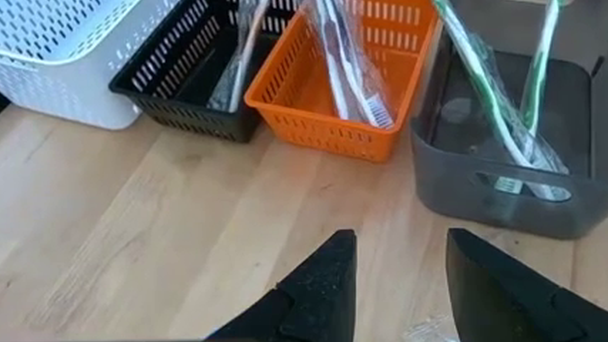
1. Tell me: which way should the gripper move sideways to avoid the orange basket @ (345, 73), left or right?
right
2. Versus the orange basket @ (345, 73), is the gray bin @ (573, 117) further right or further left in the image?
right
